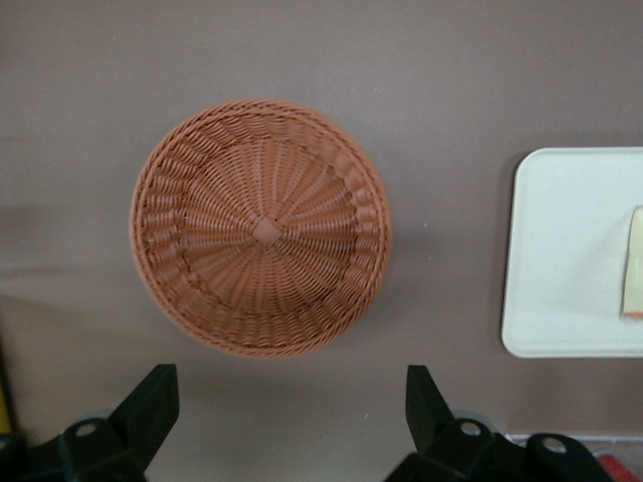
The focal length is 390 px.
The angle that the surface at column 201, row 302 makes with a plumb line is 34°.
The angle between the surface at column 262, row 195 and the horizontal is 4°.
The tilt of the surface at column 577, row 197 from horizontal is 0°.
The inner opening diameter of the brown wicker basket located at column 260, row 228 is 27.4 cm.
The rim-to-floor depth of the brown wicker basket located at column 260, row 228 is 4.8 cm.
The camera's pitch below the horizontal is 79°.
